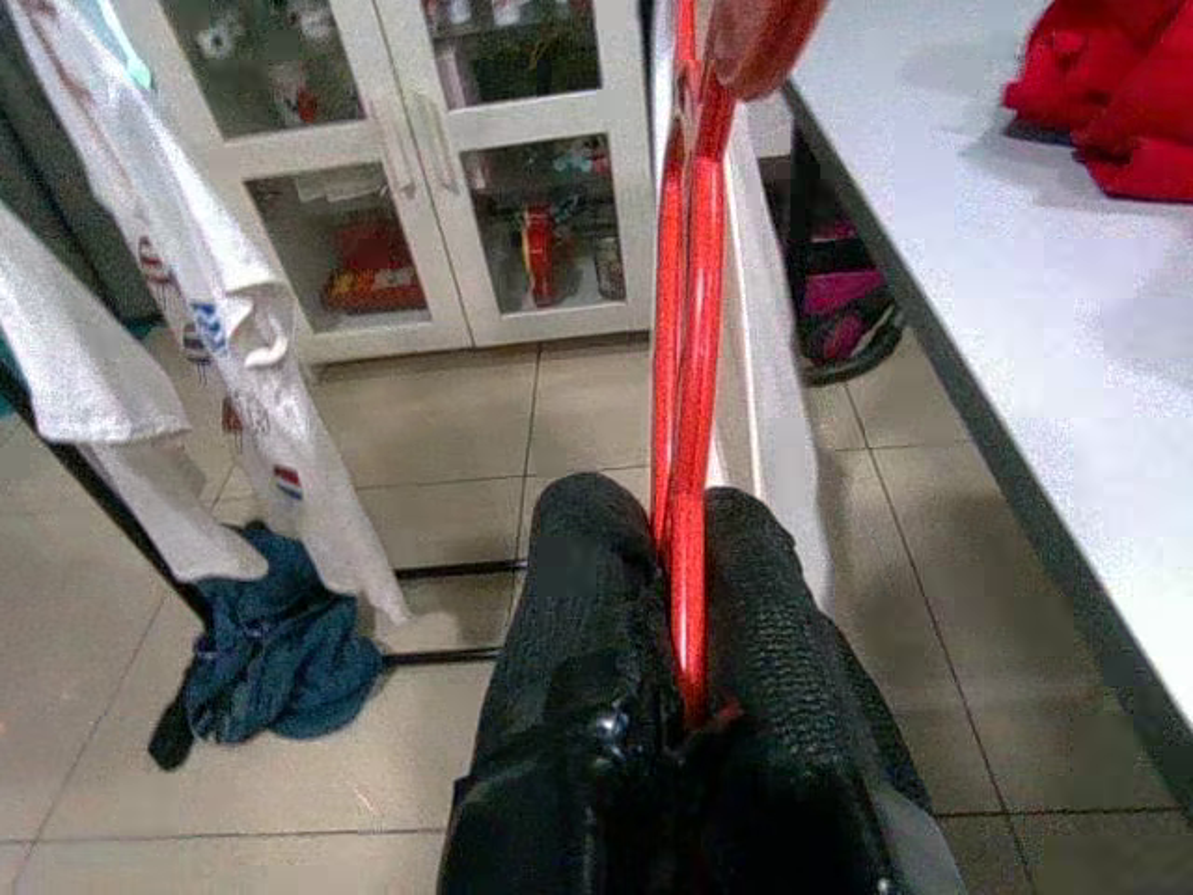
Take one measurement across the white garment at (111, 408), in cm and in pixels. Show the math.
True size ~ 8.6 cm
Endpoints: (75, 443), (156, 366)
Apparent size = sqrt((156 - 75)**2 + (443 - 366)**2) = 112 px
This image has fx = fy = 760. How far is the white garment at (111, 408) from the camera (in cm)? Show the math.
Distance = focal length * true size / apparent size = 760 * 8.6 / 112 = 58.4 cm
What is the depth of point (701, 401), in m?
0.080
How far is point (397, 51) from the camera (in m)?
1.065
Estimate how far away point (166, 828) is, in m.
0.874
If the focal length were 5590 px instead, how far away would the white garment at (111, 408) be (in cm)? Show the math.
Distance = focal length * true size / apparent size = 5590 * 8.6 / 112 = 429.2 cm
